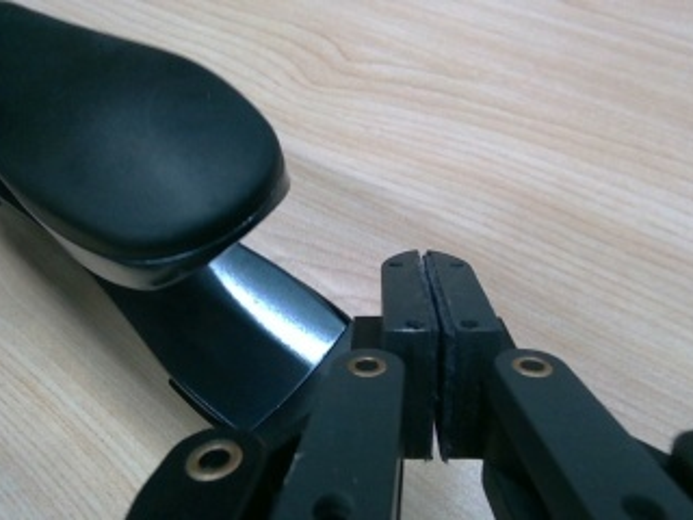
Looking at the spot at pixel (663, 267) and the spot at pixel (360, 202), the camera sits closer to the spot at pixel (663, 267).
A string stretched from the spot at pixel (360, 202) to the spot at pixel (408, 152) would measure 1.3 inches.
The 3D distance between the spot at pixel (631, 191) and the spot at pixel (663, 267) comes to 1.4 inches.
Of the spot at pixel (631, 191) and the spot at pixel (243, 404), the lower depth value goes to the spot at pixel (243, 404).
